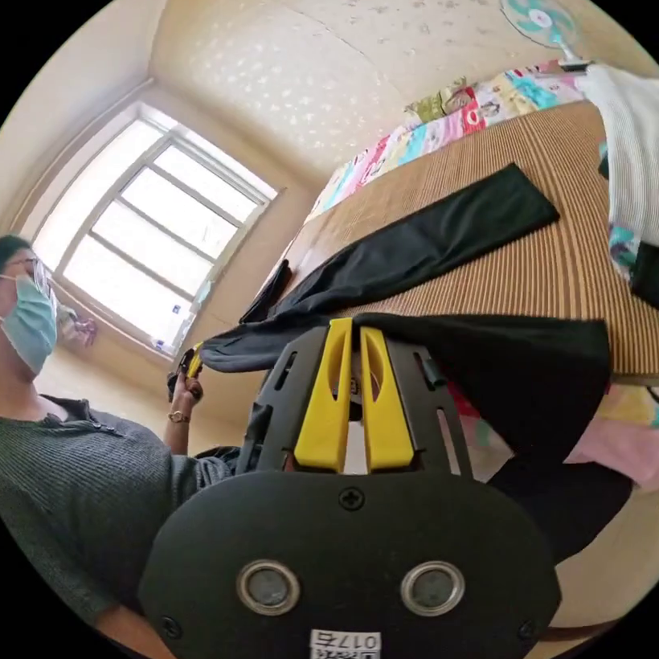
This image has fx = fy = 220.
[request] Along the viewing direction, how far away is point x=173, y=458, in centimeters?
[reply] It's 27.6 cm away.
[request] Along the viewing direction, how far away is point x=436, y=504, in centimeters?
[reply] It's 4.0 cm away.
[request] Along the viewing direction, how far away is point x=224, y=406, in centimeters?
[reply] It's 181.8 cm away.
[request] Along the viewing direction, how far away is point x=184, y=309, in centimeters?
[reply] It's 172.8 cm away.
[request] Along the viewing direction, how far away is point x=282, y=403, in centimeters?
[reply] It's 7.6 cm away.
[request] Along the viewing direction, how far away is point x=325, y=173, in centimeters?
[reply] It's 181.6 cm away.
